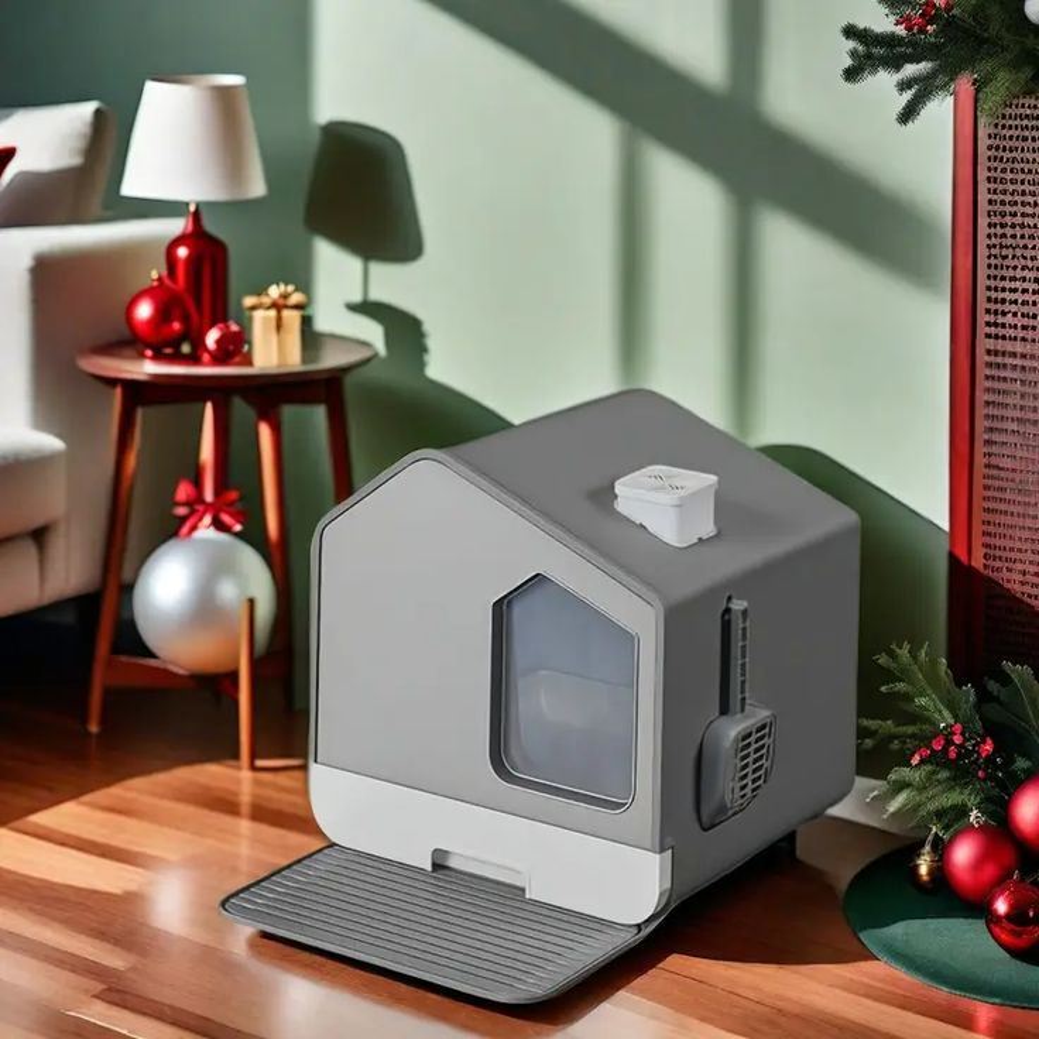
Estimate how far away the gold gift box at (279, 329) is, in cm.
533.4
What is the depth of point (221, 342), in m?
5.267
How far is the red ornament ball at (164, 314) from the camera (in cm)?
531.4
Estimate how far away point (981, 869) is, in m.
4.315
